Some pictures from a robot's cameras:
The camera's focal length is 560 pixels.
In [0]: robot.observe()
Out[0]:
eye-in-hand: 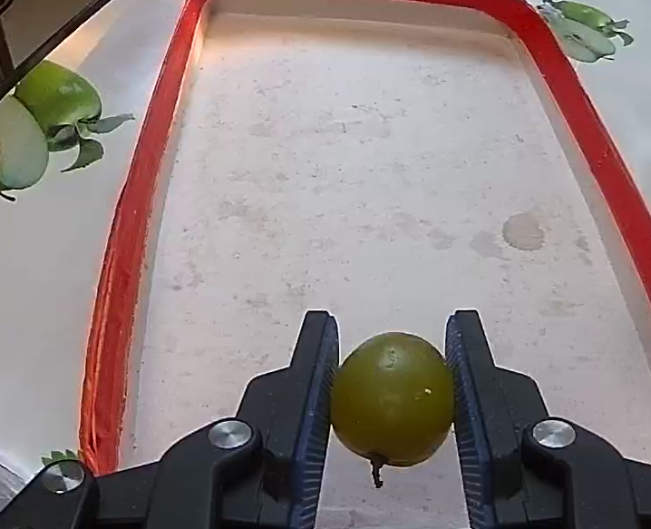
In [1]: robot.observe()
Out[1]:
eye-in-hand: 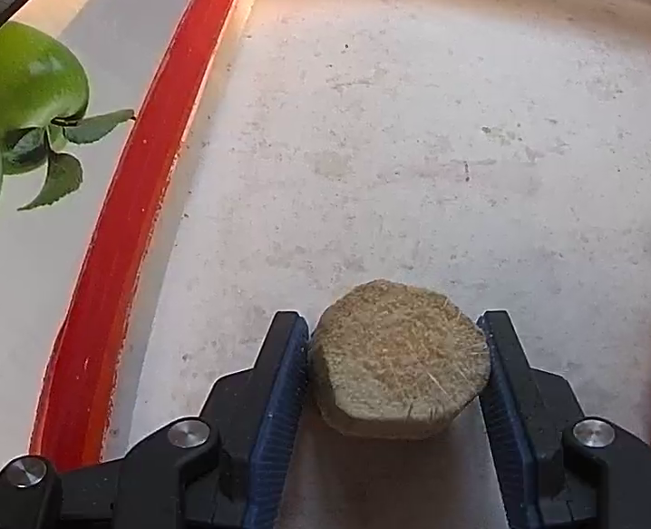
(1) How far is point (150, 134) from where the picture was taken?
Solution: about 12.8 cm
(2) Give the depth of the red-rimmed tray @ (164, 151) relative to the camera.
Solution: about 13.5 cm
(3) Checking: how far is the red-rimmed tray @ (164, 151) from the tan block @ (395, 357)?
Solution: about 7.7 cm
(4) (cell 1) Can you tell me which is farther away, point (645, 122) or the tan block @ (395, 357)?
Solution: point (645, 122)
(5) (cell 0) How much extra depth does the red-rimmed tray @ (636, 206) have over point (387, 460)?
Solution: about 10.6 cm
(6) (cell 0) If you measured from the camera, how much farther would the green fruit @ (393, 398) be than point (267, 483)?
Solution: about 2.3 cm
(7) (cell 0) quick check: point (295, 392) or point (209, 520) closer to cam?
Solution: point (209, 520)
